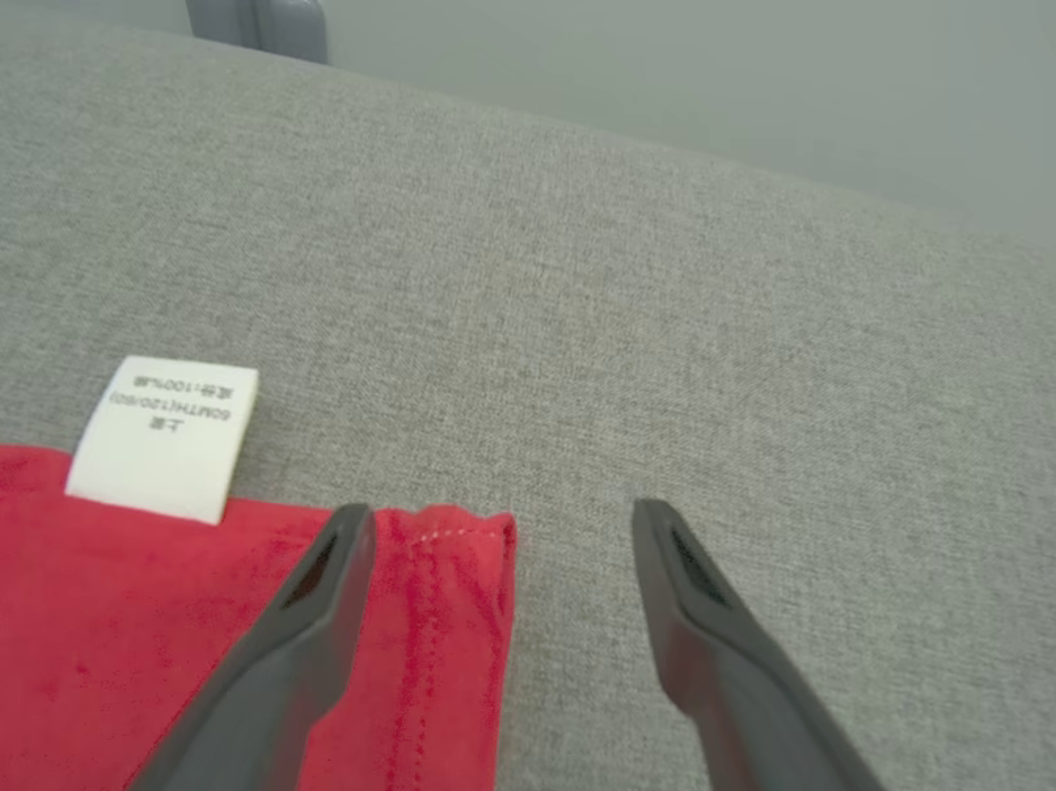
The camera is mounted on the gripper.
<question>Would the white label at (x=164, y=440) make it through a 0.012 m-wide passage?</question>
<answer>No</answer>
<question>Guess how far the white label at (x=164, y=440) is from the lens.</question>
<answer>0.122 m from the camera.</answer>
